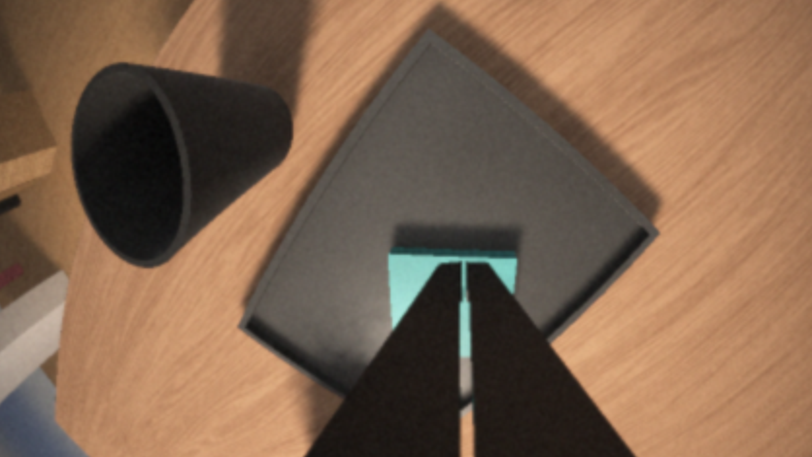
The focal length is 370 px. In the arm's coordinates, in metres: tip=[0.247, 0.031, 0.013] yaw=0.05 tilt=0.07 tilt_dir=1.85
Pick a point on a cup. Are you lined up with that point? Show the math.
Cup: at (146, 158)
Going straight down, the gripper lands at: (464, 204)
Offset right in the picture ~ -0.140 m
Offset up in the picture ~ 0.042 m
Picture right, in the arm's axes = (cos(yaw), sin(yaw)) = (cos(0.05), sin(0.05)) = (0.999, 0.050)
Picture up, in the arm's axes = (-sin(yaw), cos(yaw)) = (-0.050, 0.999)
Move = offset right * picture right + offset up * picture up = -0.140 * (0.999, 0.050) + 0.042 * (-0.050, 0.999) = (-0.142, 0.035) m
New position = tip + move = (0.247, 0.031) + (-0.142, 0.035) = (0.105, 0.066) m
Distance to move = sqrt((-0.142)**2 + 0.035**2) = 0.146 m
Lined up (within 0.02 m)? 0.146 >= 0.02, so no
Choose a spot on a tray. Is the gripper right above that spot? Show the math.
Tray: at (439, 193)
Going straight down, the gripper lands at: (464, 204)
Offset right in the picture ~ -0.012 m
Offset up in the picture ~ 0.007 m
Picture right, in the arm's axes = (cos(yaw), sin(yaw)) = (cos(0.05), sin(0.05)) = (0.999, 0.050)
Picture up, in the arm's axes = (-sin(yaw), cos(yaw)) = (-0.050, 0.999)
Move = offset right * picture right + offset up * picture up = -0.012 * (0.999, 0.050) + 0.007 * (-0.050, 0.999) = (-0.012, 0.006) m
New position = tip + move = (0.247, 0.031) + (-0.012, 0.006) = (0.235, 0.037) m
Distance to move = sqrt((-0.012)**2 + 0.006**2) = 0.013 m
Lined up (within 0.02 m)? 0.013 < 0.02, so yes
